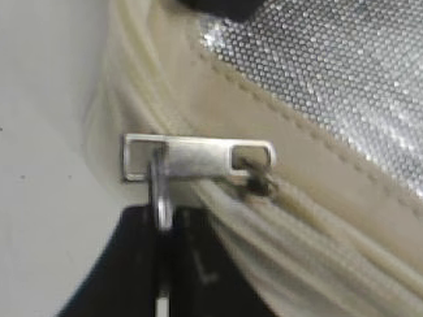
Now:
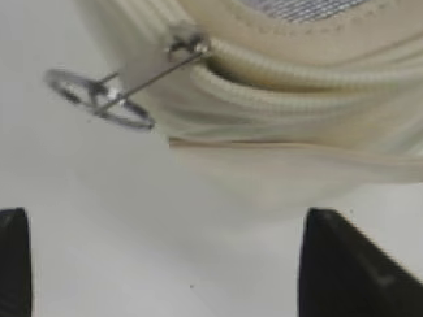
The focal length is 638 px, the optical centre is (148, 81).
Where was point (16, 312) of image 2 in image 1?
on the gripper
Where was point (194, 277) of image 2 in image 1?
out of view
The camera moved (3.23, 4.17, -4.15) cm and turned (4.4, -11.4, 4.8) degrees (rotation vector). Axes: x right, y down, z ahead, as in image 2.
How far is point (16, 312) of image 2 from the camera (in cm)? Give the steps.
Match in image 1: it moves with the camera, so can't triangulate
Depth ≈ 10.9 cm
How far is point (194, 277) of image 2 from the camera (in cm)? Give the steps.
Match in image 1: out of view, so can't triangulate
Depth ≈ 26.4 cm
